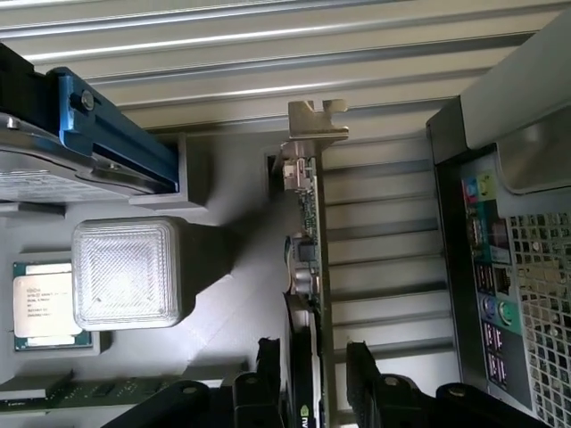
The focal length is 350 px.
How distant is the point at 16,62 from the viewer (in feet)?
0.287

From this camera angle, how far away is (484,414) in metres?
0.091

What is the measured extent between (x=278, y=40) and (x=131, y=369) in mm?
238

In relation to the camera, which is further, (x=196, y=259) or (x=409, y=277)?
(x=409, y=277)

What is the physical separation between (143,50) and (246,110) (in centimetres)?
8.4

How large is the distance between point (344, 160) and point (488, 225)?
0.094 meters

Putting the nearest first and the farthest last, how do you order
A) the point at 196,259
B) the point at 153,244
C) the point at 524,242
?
the point at 153,244 → the point at 196,259 → the point at 524,242

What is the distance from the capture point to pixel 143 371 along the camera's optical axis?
222 millimetres

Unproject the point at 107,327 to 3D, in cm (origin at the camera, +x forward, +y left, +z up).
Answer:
(8.7, 4.5, -2.8)

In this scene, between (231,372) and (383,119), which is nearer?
(231,372)

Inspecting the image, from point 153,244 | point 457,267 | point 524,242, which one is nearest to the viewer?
point 153,244

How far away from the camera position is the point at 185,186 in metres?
0.189

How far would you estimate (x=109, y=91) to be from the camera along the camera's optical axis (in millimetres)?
239

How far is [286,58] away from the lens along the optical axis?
23.9 centimetres

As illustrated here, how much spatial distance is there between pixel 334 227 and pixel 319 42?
5.01 inches

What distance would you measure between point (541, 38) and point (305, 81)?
0.141 m

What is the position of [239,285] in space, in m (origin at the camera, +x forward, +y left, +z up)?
(0.226, 0.029, -0.043)

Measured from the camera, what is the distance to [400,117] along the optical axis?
0.236m

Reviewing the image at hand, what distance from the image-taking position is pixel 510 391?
7.34 inches

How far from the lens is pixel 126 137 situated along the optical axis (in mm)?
135

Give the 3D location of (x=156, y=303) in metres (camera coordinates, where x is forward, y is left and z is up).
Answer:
(0.088, 0.032, -0.021)

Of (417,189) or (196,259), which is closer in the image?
(196,259)

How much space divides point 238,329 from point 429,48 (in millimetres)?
228
